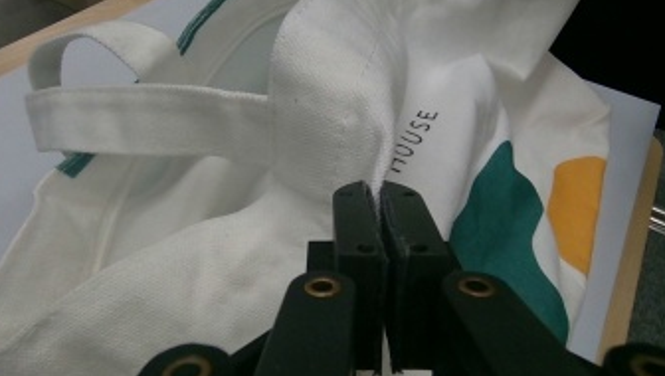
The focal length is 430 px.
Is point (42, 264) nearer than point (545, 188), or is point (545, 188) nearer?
point (42, 264)

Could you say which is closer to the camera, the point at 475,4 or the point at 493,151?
the point at 475,4

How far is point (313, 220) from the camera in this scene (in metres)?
0.145

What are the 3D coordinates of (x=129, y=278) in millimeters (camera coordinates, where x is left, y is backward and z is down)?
(60, -125, 27)

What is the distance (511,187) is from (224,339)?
21.2 cm

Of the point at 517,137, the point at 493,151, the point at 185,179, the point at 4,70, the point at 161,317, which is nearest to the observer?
the point at 161,317

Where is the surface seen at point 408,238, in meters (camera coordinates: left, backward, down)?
(-0.015, -0.082, 0.010)

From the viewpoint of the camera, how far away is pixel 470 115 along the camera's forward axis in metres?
0.251

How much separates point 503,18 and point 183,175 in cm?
22.0

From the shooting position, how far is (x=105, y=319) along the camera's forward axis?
0.121m

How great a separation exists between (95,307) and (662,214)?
4.555ft

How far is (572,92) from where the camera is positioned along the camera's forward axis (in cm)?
32.0

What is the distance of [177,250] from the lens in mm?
139

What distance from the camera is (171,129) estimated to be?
0.169 meters

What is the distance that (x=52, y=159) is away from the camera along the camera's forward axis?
0.309 meters

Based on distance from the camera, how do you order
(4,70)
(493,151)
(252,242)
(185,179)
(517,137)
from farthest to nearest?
1. (4,70)
2. (517,137)
3. (493,151)
4. (185,179)
5. (252,242)

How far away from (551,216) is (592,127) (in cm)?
9.2

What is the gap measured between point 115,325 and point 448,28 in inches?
9.42

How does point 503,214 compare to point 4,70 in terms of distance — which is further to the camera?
point 4,70

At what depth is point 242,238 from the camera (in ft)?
0.490

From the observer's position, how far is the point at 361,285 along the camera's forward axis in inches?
3.10

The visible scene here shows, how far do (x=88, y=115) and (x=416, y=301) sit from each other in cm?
15.3

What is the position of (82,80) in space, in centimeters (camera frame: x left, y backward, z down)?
(22.1, -37.3, -9.5)
